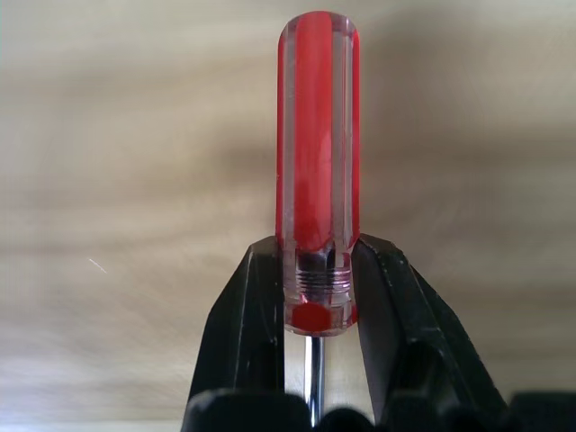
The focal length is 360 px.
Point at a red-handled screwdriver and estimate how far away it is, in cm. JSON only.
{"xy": [317, 188], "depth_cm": 9.4}
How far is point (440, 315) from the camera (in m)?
0.07
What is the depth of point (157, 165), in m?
0.15
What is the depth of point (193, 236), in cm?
14.5
